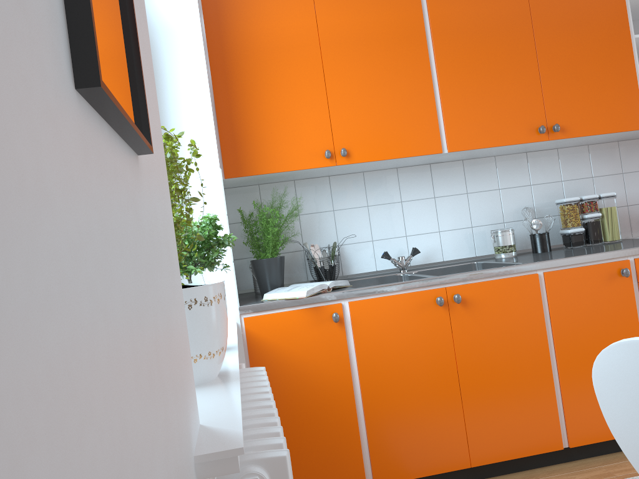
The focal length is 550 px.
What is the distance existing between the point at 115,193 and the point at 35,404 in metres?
0.25

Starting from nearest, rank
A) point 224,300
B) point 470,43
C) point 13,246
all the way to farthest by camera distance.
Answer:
point 13,246 → point 224,300 → point 470,43

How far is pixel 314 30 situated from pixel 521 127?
110cm

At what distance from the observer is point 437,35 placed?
2650 millimetres

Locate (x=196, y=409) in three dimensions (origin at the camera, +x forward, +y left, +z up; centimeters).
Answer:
(87, 17, -28)

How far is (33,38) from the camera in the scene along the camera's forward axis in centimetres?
29

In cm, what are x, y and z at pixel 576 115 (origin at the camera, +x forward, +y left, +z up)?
(273, -135, 58)

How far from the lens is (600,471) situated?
223 cm

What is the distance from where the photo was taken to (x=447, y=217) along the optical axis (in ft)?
9.83

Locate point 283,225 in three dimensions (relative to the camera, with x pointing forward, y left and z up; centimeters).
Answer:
(268, 9, 4)

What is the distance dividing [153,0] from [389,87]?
3.65ft

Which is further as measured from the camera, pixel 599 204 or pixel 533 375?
pixel 599 204

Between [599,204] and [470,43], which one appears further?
[599,204]

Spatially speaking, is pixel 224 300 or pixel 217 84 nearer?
pixel 224 300

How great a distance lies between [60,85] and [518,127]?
2674 millimetres

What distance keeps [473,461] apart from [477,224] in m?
1.26

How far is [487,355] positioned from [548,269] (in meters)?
0.45

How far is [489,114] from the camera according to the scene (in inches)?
105

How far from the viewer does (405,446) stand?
7.34 feet

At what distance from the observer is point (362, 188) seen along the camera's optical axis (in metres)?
2.94

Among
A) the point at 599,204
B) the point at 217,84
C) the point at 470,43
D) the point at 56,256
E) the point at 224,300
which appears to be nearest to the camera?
the point at 56,256

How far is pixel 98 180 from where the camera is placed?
0.40 m

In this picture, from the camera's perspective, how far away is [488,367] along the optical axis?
2.29 meters
